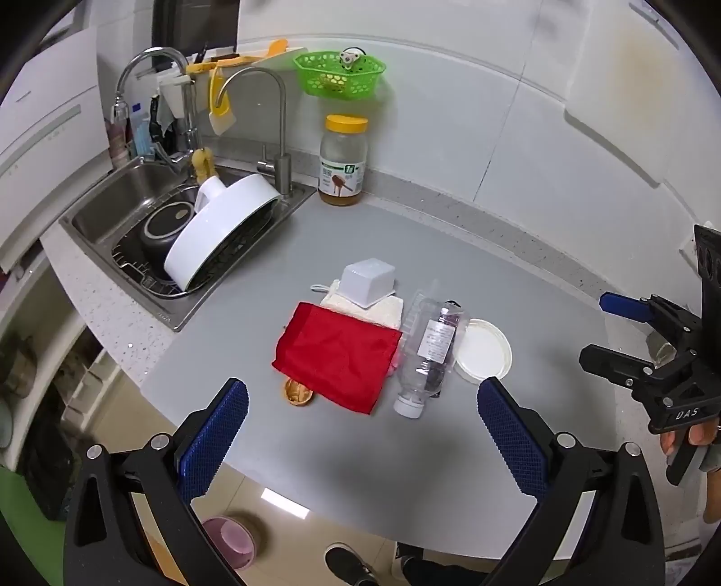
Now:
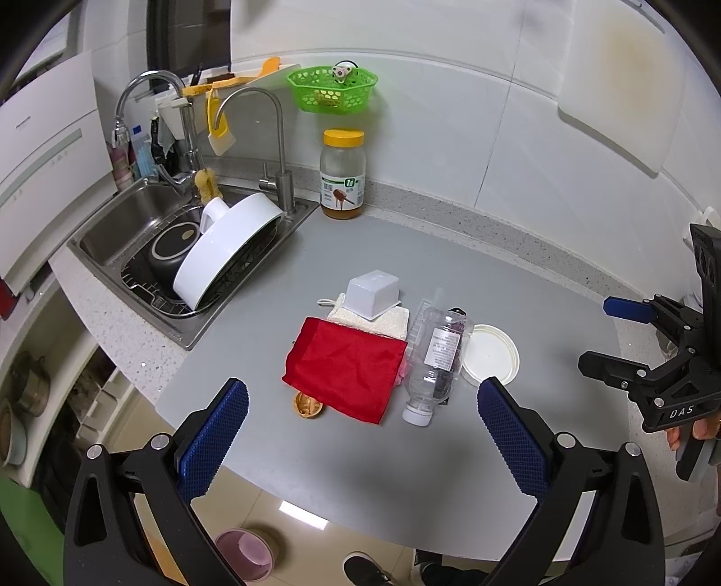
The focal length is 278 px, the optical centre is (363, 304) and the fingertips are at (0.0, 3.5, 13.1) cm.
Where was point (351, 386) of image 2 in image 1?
[342, 374]
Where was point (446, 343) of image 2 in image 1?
[440, 336]
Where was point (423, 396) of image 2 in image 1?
[415, 388]
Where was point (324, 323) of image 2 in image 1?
[317, 309]
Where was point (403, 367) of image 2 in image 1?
[397, 357]
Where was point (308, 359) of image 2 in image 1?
[299, 344]
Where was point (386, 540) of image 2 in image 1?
[368, 532]
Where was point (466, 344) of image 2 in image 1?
[460, 337]
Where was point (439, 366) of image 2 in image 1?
[432, 358]
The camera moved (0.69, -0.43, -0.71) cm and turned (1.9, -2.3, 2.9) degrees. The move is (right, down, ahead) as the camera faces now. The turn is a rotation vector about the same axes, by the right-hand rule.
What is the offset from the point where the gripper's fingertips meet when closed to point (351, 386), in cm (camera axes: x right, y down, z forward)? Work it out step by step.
Same point in image 1: (342, 374)
Lens distortion: small
With the camera's turn undone = (342, 374) rotated by (-1.9, 2.3, -2.9) degrees = (357, 384)
Disparity in x = 357 - 351 = 6 px, too small to triangulate
Depth ≈ 28.4 cm
Right of the camera ≈ -1.3 cm
Down from the camera ≈ 8.6 cm
From the fingertips = (right, down, depth) - fingertips = (-1.3, 8.6, 28.4) - (0.0, 3.5, 13.1) = (-1.3, 5.1, 15.3) cm
If I closed now, would that point be between the fingertips? no
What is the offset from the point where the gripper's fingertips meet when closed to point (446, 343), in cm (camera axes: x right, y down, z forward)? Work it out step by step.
Same point in image 1: (440, 336)
Lens distortion: small
With the camera's turn undone = (440, 336) rotated by (-1.9, 2.3, -2.9) degrees = (454, 342)
Disparity in x = 454 - 446 = 8 px, too small to triangulate
Depth ≈ 32.1 cm
Right of the camera ≈ 9.9 cm
Down from the camera ≈ 4.7 cm
From the fingertips = (right, down, depth) - fingertips = (9.9, 4.7, 32.1) - (0.0, 3.5, 13.1) = (9.9, 1.2, 19.0) cm
If I closed now, would that point be between the fingertips? no
